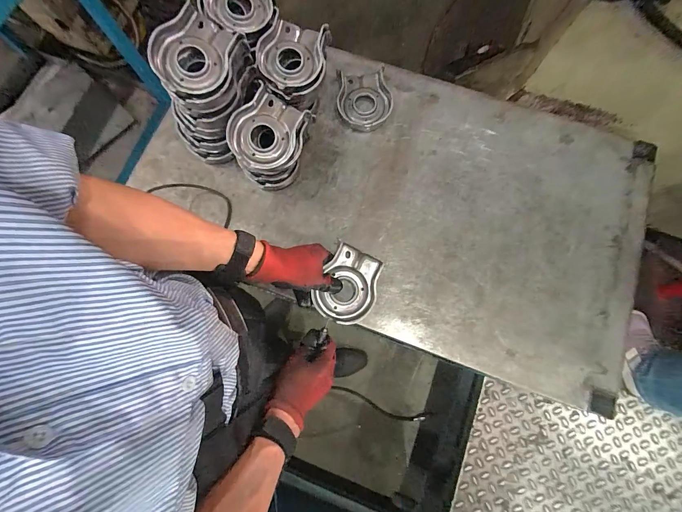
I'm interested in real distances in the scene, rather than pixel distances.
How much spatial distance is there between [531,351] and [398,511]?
920mm

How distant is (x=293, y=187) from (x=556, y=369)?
1.749 ft

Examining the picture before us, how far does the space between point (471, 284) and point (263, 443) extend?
15.41 inches

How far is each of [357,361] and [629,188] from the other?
0.95 meters

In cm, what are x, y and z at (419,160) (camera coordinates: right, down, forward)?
(14.8, -18.1, 56.9)

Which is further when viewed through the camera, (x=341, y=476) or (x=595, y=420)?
(x=341, y=476)

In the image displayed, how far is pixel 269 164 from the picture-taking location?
48.5 cm

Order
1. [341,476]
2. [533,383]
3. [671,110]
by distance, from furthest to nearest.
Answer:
[341,476] → [671,110] → [533,383]

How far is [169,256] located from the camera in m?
0.31

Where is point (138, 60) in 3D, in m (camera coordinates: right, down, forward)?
(-0.735, -0.710, 1.095)

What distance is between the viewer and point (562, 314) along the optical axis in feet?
1.63

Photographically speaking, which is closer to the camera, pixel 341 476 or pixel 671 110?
pixel 671 110

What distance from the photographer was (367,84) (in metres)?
0.59

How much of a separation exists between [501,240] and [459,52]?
1.46 metres

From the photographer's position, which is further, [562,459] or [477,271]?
[562,459]

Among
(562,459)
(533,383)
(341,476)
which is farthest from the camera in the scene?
(341,476)

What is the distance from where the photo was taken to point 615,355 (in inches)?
18.82

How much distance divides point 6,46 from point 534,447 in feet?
7.66

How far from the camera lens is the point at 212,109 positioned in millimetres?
456

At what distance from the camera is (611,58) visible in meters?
0.51

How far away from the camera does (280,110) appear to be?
49.9 cm

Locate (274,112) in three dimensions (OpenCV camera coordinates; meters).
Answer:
(-0.109, -0.234, 0.492)

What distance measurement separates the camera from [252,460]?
1.143 feet
